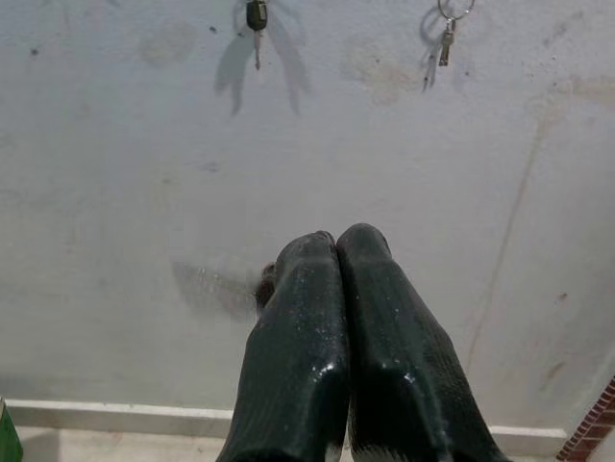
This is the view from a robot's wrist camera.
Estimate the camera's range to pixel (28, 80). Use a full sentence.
Measured from the camera, pixel (28, 80) is 54.5 cm away.
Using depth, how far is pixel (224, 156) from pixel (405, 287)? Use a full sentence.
A straight line from pixel (224, 156) to pixel (405, 287) would be 54.8 cm long.
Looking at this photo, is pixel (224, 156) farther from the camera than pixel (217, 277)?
no
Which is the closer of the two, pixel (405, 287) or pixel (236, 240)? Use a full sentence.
Measured from the camera, the closer of pixel (405, 287) and pixel (236, 240) is pixel (405, 287).
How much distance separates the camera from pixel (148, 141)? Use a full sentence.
The distance between the lens and pixel (148, 141) is 58.2 cm.
